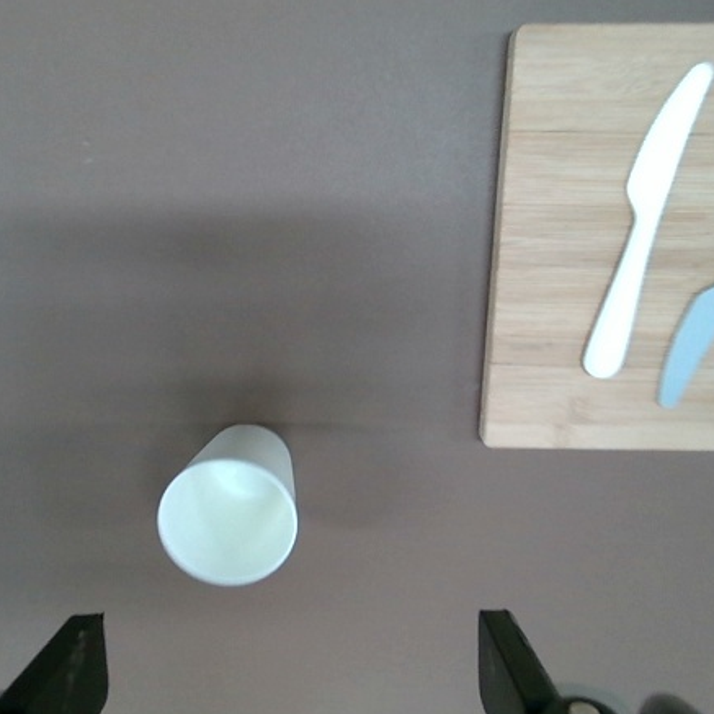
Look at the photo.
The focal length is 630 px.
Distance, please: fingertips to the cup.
Around 8.6 in.
